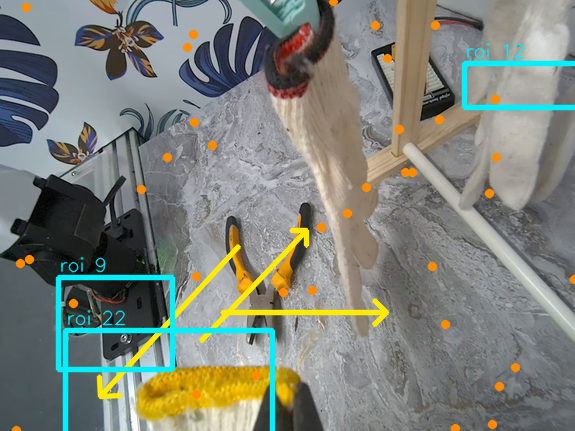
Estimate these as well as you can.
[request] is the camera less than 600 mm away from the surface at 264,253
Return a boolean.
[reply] true
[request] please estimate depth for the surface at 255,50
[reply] 603 mm
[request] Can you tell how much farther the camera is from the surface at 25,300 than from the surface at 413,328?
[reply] 170 mm
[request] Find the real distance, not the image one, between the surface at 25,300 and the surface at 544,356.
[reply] 632 mm
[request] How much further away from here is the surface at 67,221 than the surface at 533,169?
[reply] 109 mm
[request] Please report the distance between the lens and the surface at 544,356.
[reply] 236 mm
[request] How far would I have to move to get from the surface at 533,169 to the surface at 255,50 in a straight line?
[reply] 537 mm
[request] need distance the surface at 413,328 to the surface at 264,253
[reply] 181 mm
